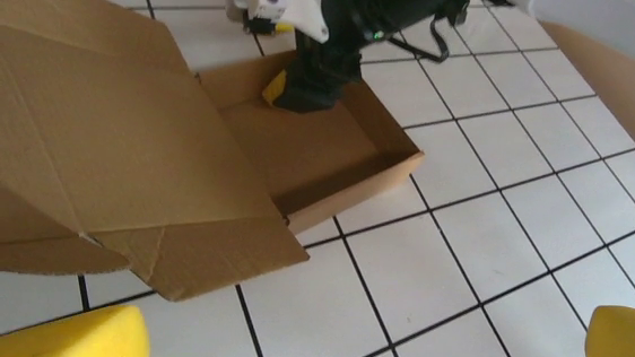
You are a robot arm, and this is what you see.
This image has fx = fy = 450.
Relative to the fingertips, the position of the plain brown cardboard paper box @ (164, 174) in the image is higher.
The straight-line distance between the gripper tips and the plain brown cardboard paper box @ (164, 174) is 20.8 cm.
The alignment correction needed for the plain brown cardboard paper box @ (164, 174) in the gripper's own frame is 11.8 cm to the left and 5.0 cm down.
